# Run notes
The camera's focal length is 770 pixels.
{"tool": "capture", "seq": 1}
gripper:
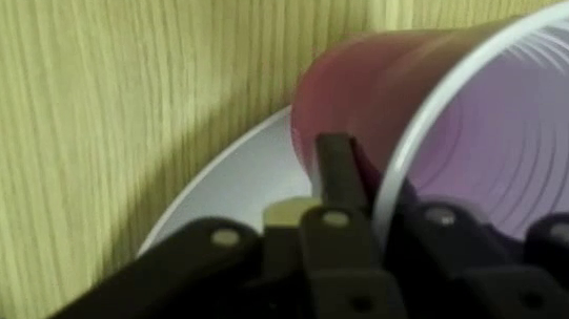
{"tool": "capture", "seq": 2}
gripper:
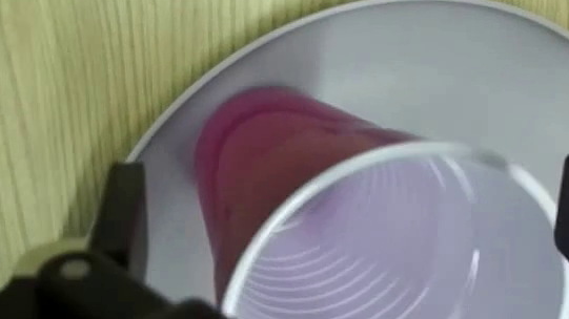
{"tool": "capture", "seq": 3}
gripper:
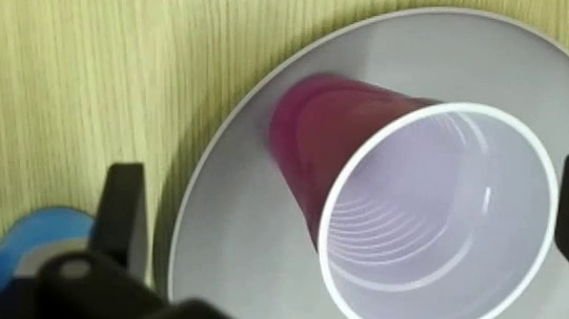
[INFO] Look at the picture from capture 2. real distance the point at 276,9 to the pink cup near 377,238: 3.6 in
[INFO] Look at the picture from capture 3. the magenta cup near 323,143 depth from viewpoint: 11.9 in
